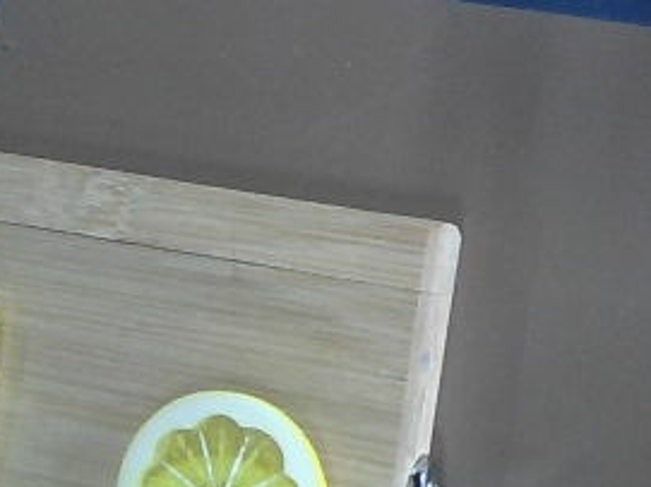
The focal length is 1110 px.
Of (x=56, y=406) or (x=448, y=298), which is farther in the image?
(x=56, y=406)

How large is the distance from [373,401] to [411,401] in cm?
1.0

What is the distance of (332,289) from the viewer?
298mm

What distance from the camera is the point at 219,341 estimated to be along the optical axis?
30.9 cm

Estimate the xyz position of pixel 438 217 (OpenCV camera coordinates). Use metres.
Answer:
(0.031, -0.007, 0.304)

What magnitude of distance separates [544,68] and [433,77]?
0.03m

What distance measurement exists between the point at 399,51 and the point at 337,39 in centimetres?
1.9

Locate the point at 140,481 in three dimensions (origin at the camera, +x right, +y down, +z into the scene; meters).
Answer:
(-0.048, 0.062, 0.310)

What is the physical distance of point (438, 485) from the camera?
0.30 meters

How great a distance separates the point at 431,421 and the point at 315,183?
0.07 m

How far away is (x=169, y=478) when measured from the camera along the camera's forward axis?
1.008 feet

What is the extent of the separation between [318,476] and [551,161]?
102 millimetres

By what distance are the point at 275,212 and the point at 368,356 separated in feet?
0.15

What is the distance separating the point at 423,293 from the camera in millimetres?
290

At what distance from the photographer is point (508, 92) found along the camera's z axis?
0.30m

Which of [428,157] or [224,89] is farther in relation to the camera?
[224,89]

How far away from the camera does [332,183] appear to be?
0.32 meters

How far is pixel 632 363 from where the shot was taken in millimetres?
284

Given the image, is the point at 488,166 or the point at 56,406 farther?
the point at 56,406

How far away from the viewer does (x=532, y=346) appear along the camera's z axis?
11.60 inches

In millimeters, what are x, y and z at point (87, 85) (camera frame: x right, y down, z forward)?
(-71, -48, 346)
